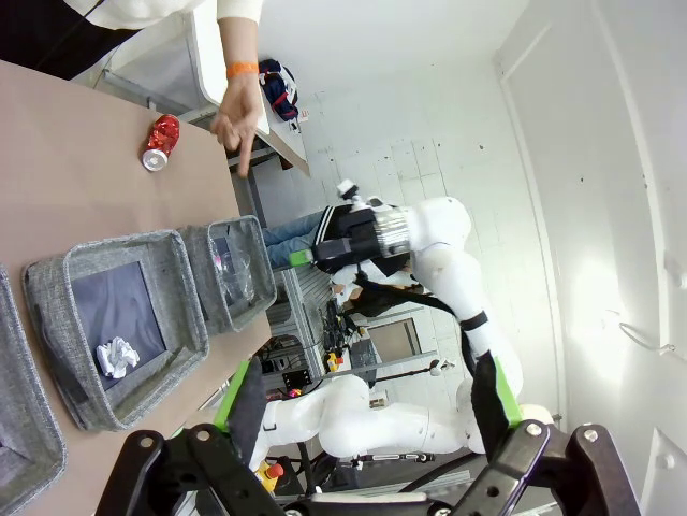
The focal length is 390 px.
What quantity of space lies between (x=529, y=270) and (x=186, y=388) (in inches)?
135.15

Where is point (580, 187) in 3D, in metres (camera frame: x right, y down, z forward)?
(1.707, -0.571, 2.463)

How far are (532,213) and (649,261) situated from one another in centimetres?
162.3

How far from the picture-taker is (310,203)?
344.7cm

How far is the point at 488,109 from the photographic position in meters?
3.199

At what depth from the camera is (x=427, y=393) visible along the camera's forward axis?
3.671 meters

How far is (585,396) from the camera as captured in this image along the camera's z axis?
113.92 inches

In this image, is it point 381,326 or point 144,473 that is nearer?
point 144,473

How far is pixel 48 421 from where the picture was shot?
27.6cm

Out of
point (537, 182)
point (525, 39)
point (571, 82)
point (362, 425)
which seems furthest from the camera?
point (537, 182)

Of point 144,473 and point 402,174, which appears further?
point 402,174

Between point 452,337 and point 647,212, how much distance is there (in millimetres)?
2166

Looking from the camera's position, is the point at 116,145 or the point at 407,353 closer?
the point at 116,145

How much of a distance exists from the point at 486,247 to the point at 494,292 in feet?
1.425

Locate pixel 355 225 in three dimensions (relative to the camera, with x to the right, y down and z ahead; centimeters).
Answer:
(1.6, -7.3, 69.9)

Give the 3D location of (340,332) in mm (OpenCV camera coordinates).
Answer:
(-43, 465, 2682)

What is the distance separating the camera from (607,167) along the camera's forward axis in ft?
6.656

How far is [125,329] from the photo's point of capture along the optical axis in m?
0.518

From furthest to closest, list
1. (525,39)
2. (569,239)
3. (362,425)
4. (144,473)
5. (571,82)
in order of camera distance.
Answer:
(569,239), (525,39), (571,82), (362,425), (144,473)

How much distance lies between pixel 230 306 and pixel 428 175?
2808 mm

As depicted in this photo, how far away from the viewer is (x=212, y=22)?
110.6cm

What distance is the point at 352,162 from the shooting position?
336.3 cm

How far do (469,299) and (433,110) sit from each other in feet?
9.877
